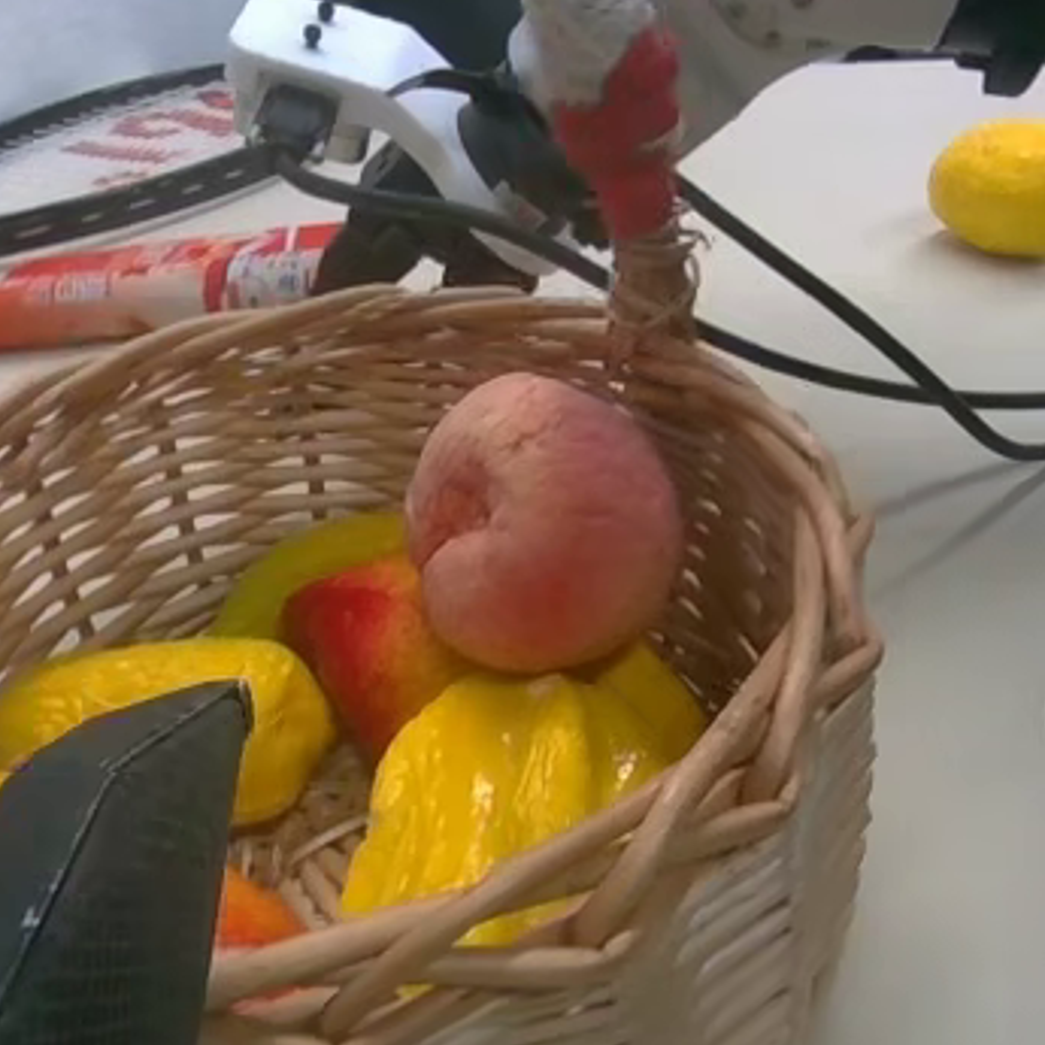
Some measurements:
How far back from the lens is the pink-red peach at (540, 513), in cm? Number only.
21.2
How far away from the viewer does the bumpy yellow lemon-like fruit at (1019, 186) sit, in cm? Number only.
43.2
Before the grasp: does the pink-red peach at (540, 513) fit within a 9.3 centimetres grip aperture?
yes
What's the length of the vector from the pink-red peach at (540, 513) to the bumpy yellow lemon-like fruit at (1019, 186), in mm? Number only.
317
